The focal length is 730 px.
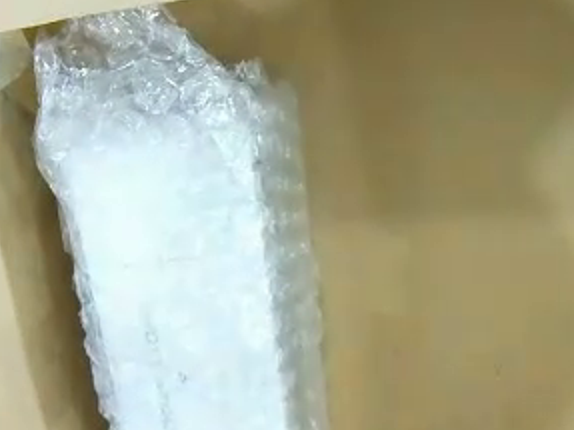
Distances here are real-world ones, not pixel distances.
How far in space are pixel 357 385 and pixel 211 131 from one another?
135 millimetres

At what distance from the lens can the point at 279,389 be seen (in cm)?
19.1

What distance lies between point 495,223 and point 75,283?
0.14 metres

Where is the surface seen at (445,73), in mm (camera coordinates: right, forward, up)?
(51, 229, 46)

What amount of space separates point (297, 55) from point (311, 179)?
42 mm

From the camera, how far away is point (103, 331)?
7.18 inches

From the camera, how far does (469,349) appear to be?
255mm

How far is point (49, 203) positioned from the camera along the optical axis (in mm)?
186

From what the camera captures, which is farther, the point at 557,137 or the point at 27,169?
the point at 557,137

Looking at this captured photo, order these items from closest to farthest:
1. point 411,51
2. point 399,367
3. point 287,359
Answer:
1. point 287,359
2. point 411,51
3. point 399,367

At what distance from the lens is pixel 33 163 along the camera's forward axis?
180 mm

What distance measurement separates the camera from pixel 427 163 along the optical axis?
23.8 cm

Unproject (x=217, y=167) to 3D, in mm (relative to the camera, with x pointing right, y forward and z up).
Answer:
(-16, 171, 11)

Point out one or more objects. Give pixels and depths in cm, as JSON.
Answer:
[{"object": "wrapped clock", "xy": [189, 347], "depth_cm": 18.3}]

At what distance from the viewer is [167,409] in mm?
187

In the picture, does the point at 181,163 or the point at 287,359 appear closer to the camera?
the point at 181,163

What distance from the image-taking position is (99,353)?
0.607 ft

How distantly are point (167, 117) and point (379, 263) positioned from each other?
0.365ft
